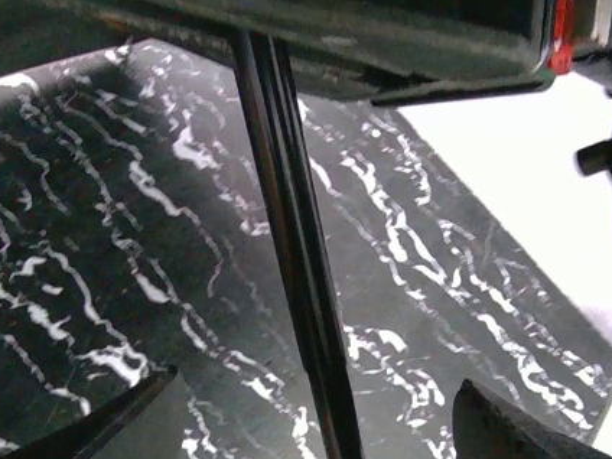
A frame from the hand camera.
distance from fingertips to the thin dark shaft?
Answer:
approx. 74 mm
